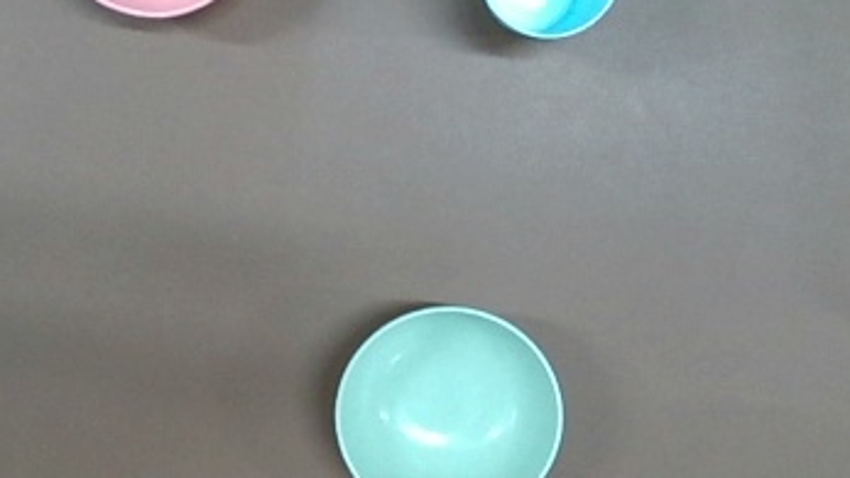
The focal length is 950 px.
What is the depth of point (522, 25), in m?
0.584
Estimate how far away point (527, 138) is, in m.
0.594
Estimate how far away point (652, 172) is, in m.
0.592
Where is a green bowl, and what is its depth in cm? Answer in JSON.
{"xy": [451, 400], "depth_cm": 61.2}
